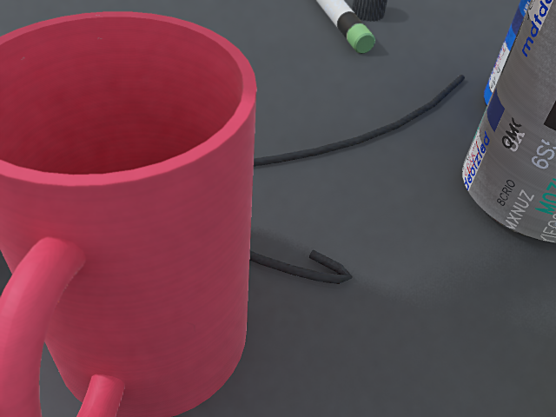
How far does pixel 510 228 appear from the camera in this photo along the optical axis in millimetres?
238

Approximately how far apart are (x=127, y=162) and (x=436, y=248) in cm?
13.6

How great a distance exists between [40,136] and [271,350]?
10.6 cm

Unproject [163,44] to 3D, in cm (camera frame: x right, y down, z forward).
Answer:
(-3.2, -4.5, 14.9)

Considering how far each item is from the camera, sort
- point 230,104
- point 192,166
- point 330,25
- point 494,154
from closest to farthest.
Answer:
point 192,166, point 230,104, point 494,154, point 330,25

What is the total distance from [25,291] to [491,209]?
0.202 m

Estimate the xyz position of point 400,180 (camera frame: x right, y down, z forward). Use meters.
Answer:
(0.061, -0.014, 0.265)

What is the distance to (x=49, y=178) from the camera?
0.327 ft

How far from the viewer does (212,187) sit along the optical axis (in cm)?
11.5

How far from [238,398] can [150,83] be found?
0.107m

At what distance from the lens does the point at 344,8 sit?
36.0 cm

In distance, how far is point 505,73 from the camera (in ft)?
0.726

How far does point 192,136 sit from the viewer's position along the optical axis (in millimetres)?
169

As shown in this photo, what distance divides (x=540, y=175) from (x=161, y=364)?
0.535 feet

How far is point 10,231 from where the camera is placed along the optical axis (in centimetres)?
11.4

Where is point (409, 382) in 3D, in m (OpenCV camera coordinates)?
(0.047, 0.062, 0.190)

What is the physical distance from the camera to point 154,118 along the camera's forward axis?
6.62 inches

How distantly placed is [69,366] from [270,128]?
168 mm

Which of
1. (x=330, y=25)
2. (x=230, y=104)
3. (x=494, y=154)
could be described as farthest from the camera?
(x=330, y=25)

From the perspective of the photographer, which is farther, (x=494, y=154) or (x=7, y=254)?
(x=494, y=154)

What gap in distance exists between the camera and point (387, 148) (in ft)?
0.925

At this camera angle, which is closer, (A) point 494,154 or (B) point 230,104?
(B) point 230,104
